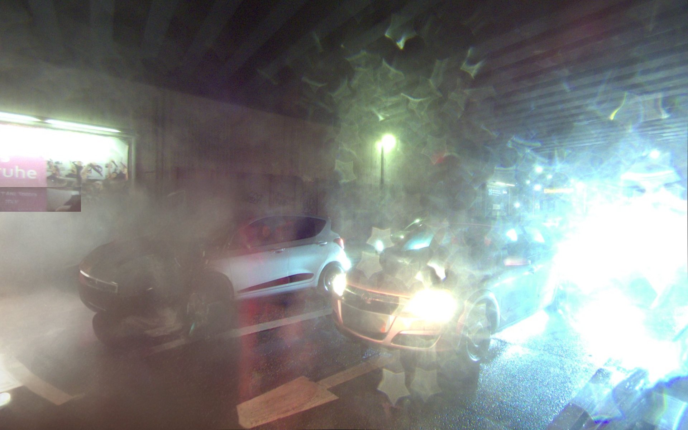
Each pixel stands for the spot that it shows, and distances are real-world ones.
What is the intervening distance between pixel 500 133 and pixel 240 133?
42.1 ft

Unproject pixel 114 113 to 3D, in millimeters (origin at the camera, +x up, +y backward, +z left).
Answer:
(2476, -9422, 5967)

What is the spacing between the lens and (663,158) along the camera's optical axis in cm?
6116

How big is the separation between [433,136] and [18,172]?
16520mm

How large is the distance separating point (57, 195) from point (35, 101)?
2.16 meters

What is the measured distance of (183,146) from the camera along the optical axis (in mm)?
10639

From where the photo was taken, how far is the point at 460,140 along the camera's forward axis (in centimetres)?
1969

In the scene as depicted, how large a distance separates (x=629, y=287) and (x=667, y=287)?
687mm

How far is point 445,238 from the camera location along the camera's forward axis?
18.1 feet

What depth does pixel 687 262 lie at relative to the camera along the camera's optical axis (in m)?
10.6

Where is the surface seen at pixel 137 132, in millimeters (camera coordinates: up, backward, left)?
(2061, -9745, 5528)

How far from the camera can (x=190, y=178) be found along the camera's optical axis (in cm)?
1081

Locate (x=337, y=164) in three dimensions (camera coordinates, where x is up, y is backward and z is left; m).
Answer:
(1.86, -14.77, 0.07)

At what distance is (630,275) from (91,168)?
43.5ft

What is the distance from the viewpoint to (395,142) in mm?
17263

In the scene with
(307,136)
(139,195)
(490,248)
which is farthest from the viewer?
(307,136)

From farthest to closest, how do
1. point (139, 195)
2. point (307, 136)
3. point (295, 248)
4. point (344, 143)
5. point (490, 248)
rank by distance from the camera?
point (344, 143) > point (307, 136) > point (139, 195) > point (295, 248) > point (490, 248)

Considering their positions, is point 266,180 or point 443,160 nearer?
point 266,180

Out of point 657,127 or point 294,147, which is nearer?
point 294,147

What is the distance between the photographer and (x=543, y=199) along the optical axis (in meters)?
20.4

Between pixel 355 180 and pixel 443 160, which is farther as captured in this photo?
pixel 443 160

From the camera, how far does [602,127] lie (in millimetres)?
16096

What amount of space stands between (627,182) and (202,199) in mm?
88905
